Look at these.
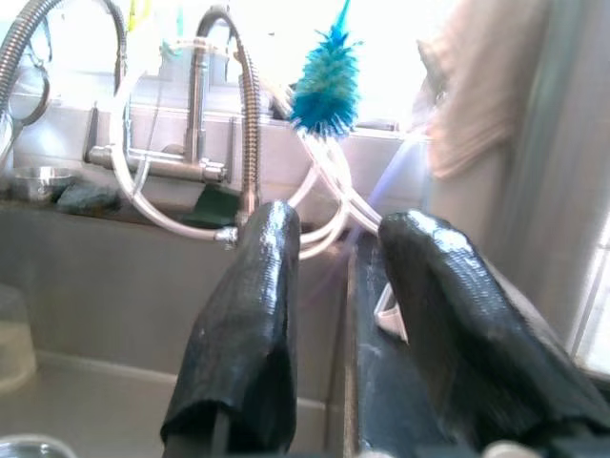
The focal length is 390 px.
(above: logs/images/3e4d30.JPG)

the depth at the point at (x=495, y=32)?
Roughly 298 millimetres from the viewpoint.
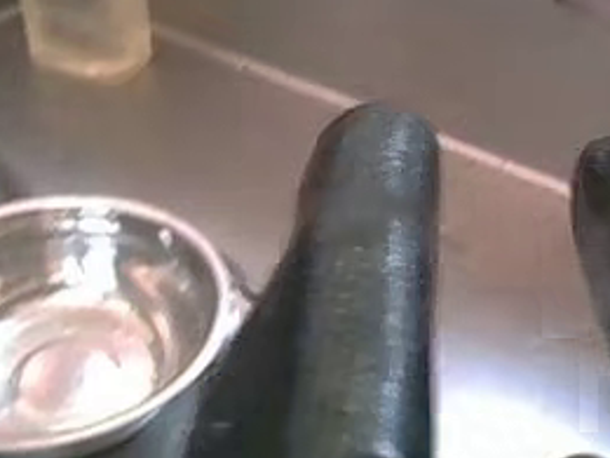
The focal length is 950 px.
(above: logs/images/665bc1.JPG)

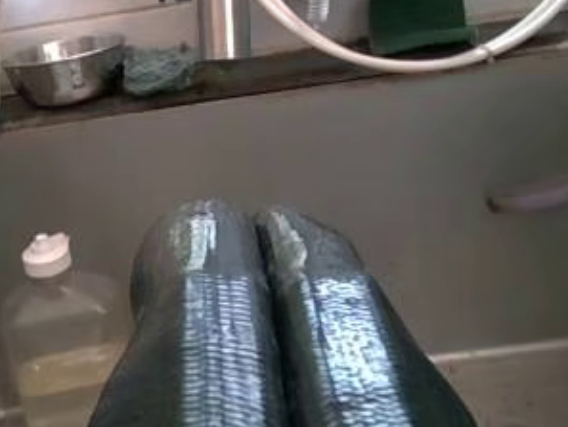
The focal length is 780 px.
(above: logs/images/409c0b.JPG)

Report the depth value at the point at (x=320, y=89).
That's 491 millimetres.
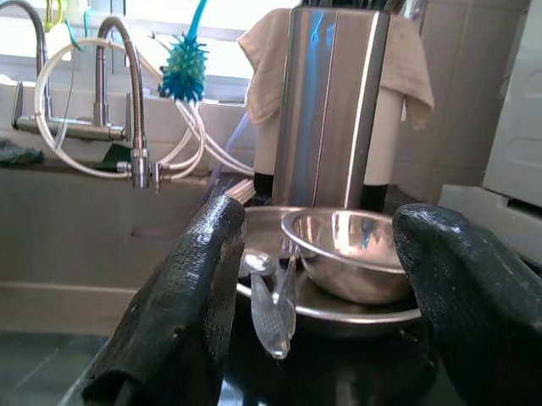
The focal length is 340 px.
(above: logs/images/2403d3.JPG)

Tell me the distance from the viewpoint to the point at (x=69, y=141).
The depth is 590 millimetres.
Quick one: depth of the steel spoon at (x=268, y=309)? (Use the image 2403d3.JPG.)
It's 187 millimetres away.
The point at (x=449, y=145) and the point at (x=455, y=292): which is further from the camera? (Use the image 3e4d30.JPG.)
The point at (x=449, y=145) is the farther one.
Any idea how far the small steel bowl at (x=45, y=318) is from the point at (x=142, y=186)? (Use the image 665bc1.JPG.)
Roughly 109 millimetres in a straight line.
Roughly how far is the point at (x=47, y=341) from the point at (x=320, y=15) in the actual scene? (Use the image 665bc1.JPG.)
roughly 247 millimetres
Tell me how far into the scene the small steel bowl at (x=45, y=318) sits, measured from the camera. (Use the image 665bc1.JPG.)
Its depth is about 457 millimetres.
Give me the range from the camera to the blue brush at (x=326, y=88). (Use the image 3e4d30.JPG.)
322 millimetres, roughly.
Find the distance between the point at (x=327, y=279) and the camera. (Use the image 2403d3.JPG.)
The point at (x=327, y=279) sits about 245 millimetres away.
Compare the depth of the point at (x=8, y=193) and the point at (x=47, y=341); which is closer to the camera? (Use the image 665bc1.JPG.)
Looks like the point at (x=47, y=341).
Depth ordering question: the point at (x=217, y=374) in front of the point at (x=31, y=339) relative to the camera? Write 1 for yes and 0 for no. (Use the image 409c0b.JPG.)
1
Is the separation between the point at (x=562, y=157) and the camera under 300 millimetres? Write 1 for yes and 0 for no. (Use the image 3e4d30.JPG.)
1
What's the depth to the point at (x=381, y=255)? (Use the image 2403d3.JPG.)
That's 293 millimetres.
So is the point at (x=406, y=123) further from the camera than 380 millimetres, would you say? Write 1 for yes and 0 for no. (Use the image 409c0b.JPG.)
1
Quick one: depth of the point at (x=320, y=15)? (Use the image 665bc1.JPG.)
Roughly 563 millimetres from the viewpoint.
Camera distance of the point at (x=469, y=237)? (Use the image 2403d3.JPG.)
Around 71 millimetres.
